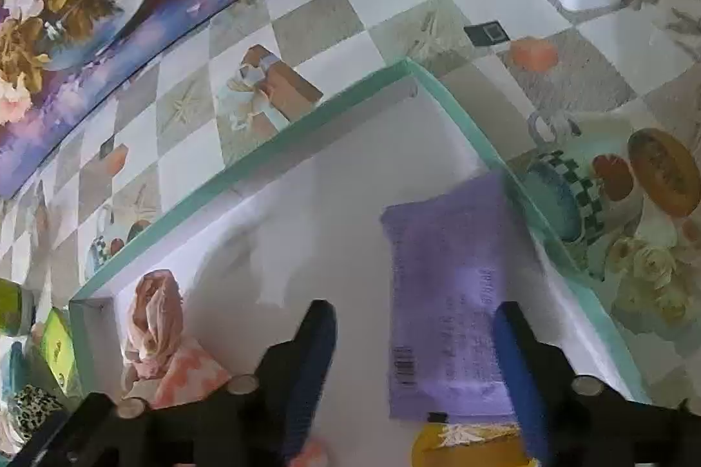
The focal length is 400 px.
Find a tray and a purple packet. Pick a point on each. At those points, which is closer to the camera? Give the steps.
Tray: at (287, 229), depth ~ 21.1 cm
Purple packet: at (451, 241), depth ~ 16.6 cm
Depths: 16.6 < 21.1
Answer: purple packet
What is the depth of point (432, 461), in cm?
14.0
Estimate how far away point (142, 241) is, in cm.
20.8
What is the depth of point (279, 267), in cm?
20.4
